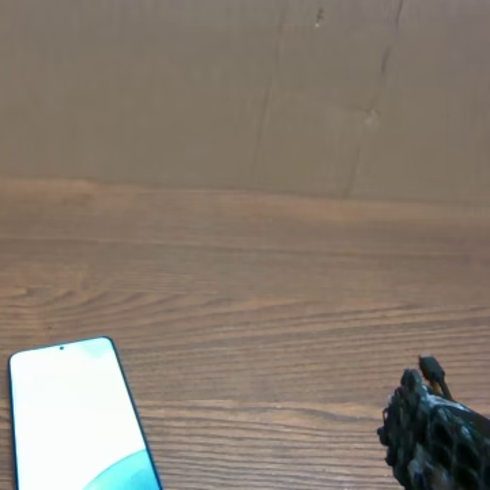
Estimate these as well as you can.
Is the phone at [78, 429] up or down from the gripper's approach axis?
It's down in the gripper's frame.
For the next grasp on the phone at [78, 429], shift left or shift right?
Going by the photo, left.
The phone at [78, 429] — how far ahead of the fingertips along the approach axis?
Close to 11.9cm.
